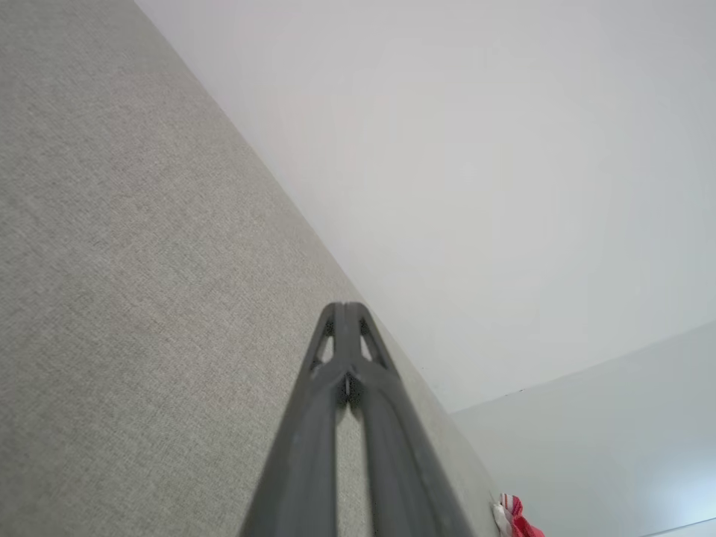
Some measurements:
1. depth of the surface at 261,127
Approximately 0.567 m.
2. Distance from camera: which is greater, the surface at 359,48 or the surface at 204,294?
the surface at 359,48
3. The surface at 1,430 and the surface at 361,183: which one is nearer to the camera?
I'd say the surface at 1,430.
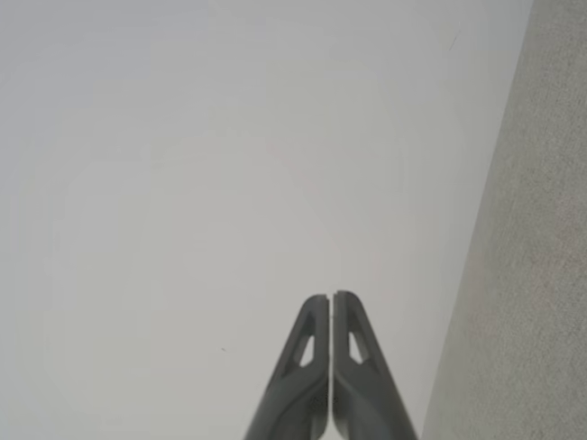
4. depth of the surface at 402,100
Approximately 0.556 m.
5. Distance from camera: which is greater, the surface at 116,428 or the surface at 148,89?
the surface at 116,428
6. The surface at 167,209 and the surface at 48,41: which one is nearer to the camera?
I'd say the surface at 48,41.
